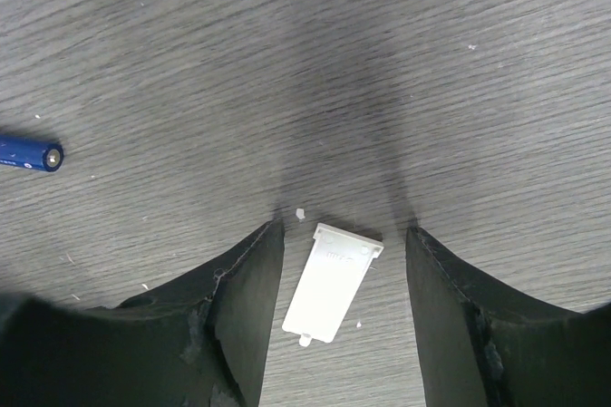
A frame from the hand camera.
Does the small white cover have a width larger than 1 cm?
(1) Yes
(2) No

1

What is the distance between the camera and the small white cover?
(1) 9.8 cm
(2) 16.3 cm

2

